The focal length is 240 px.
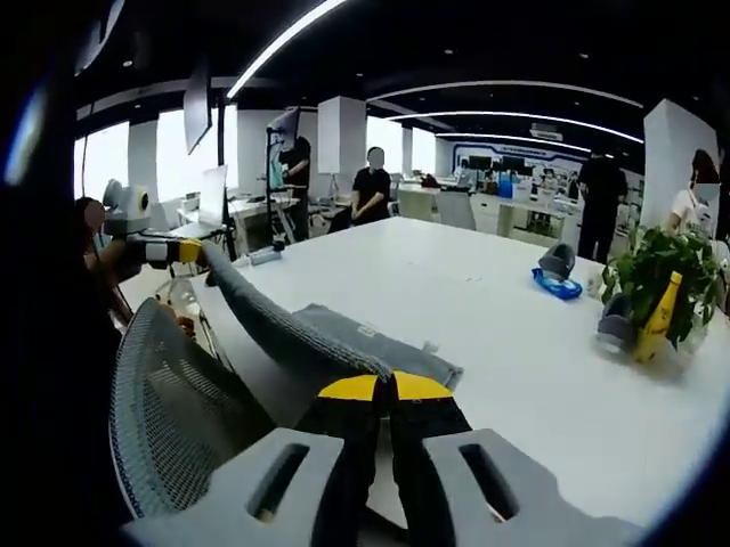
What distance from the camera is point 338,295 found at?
1.904 feet

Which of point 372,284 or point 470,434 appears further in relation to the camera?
point 372,284

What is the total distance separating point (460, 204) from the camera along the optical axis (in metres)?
1.655

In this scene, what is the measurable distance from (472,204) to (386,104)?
3.763 m

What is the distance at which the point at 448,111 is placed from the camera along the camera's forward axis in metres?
4.670

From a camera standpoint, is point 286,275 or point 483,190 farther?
point 483,190

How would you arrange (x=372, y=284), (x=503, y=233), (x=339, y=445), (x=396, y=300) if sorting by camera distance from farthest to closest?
1. (x=503, y=233)
2. (x=372, y=284)
3. (x=396, y=300)
4. (x=339, y=445)

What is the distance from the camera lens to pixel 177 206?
3002mm

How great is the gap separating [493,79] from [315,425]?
4486 millimetres

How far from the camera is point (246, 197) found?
2.878 meters

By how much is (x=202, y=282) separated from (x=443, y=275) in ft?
2.508

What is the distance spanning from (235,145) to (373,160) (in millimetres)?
3151

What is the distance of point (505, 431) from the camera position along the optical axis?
0.232m

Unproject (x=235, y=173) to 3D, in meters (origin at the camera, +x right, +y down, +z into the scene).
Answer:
(-2.767, -1.771, 3.829)

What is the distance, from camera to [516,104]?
3.437 meters

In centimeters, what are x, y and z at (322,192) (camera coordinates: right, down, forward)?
(-92.0, -119.8, 374.4)

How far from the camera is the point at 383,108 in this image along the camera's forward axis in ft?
16.551

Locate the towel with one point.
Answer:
[308,336]
